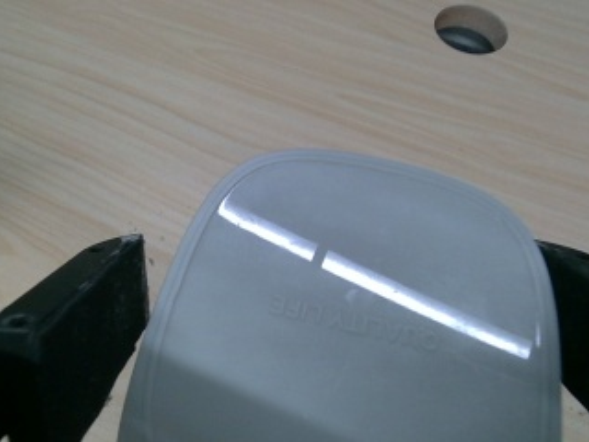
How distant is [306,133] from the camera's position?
23.3 cm

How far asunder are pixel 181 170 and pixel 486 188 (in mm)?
167

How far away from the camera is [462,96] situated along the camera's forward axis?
0.808 ft

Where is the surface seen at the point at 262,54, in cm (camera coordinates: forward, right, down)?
(26.1, -2.1, -10.9)

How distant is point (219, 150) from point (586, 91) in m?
0.229

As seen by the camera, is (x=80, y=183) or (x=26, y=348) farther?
(x=80, y=183)

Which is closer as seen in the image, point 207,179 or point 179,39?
point 207,179

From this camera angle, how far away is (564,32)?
273mm

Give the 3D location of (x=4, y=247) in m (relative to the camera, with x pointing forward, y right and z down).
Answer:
(0.200, -0.147, 0.014)

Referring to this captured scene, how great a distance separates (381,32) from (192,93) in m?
0.134

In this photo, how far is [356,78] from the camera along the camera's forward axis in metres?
0.252

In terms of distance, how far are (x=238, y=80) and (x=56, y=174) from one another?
11.9 centimetres

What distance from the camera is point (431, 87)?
0.250m

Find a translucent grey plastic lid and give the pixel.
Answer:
(352, 323)

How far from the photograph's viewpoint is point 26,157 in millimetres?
224

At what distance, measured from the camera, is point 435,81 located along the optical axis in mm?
252

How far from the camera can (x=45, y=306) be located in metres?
0.061

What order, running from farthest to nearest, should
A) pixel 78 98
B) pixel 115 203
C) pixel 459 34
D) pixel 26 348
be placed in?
1. pixel 459 34
2. pixel 78 98
3. pixel 115 203
4. pixel 26 348
